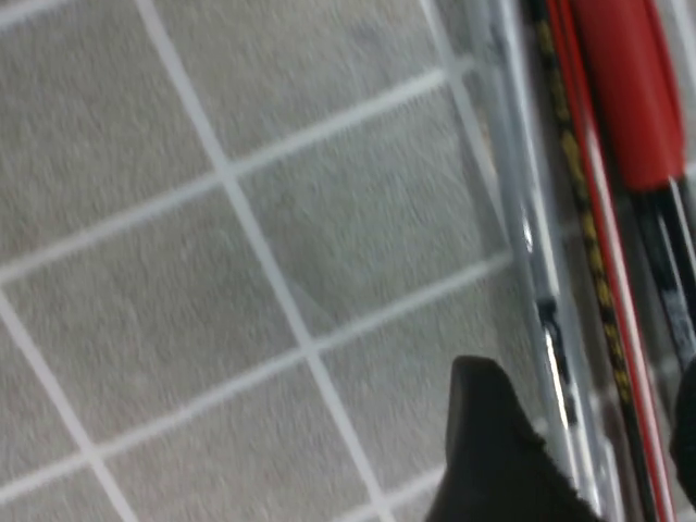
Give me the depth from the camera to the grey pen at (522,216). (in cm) Maybe 13.4 cm.
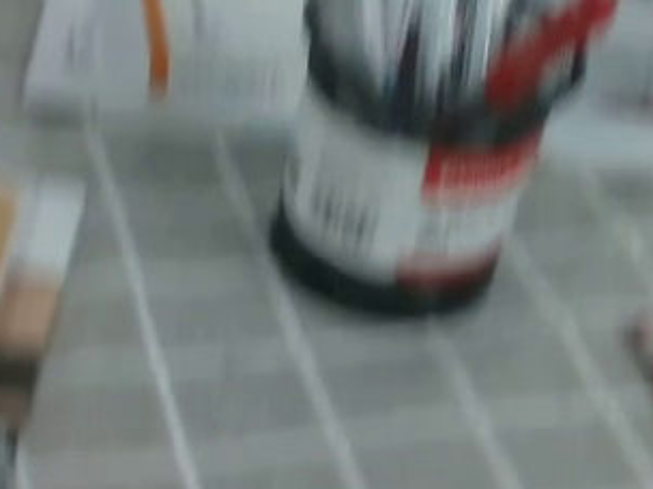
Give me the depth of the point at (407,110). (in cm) Maybe 37.6 cm.
